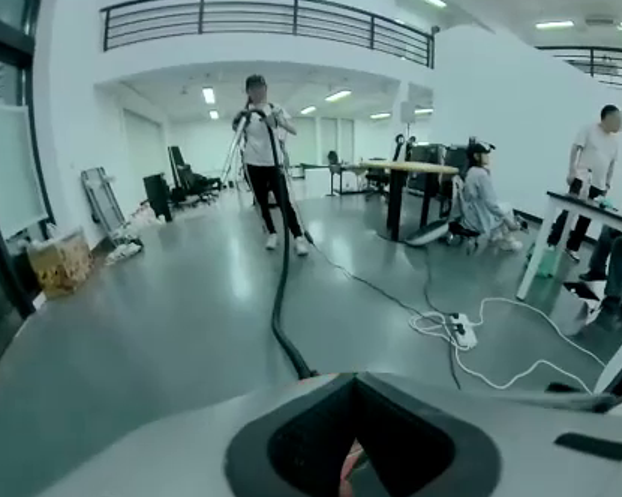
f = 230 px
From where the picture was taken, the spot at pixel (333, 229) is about 2.71 m away.
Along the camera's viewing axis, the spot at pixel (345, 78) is 4.17 m out.
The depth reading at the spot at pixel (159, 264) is 2.22 m.
